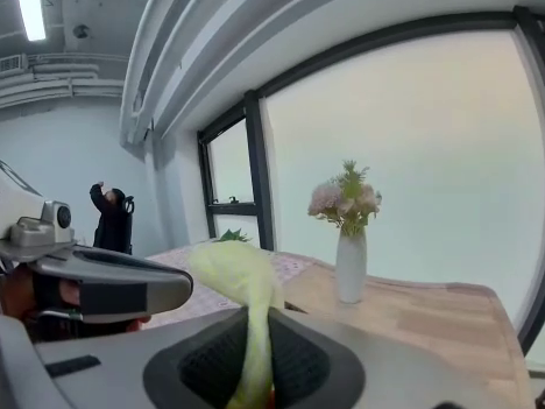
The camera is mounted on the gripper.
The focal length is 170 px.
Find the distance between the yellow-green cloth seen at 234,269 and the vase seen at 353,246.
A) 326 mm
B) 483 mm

A) 326 mm

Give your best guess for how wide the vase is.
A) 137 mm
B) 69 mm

B) 69 mm

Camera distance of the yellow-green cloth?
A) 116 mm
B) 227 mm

A) 116 mm

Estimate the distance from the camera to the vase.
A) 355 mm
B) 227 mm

A) 355 mm

